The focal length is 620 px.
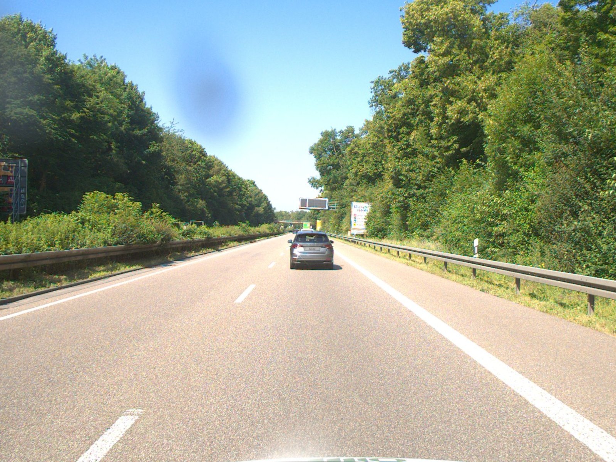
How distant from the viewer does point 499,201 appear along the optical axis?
23283 millimetres

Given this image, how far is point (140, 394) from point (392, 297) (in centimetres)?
952

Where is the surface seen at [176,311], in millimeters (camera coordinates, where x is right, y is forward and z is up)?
(-2486, 11841, -1446)

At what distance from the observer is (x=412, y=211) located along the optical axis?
43994 millimetres

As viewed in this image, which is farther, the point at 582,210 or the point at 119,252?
the point at 119,252

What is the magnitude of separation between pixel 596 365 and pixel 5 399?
20.7 feet

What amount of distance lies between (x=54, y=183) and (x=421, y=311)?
61.6 meters

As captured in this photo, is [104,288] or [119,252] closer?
[104,288]

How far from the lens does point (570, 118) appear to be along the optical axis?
18.5 m

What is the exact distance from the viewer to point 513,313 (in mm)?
11932

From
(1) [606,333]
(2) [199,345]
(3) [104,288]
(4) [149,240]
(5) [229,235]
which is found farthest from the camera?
(5) [229,235]

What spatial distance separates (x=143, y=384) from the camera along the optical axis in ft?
20.4

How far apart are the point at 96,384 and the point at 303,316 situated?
17.7 ft

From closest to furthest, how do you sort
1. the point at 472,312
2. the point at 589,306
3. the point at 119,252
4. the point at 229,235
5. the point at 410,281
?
the point at 472,312 → the point at 589,306 → the point at 410,281 → the point at 119,252 → the point at 229,235

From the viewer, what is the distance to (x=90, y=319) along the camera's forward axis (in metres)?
10.6

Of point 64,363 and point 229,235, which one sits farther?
point 229,235

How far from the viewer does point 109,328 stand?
381 inches

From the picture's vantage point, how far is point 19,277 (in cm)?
1512

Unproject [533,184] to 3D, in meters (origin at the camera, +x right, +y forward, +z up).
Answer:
(7.67, 20.90, 1.50)

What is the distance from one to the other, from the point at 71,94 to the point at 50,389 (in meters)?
60.6

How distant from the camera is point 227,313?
11478mm

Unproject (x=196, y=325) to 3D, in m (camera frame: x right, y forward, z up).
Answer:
(-1.77, 10.00, -1.44)

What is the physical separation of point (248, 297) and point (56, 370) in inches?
298
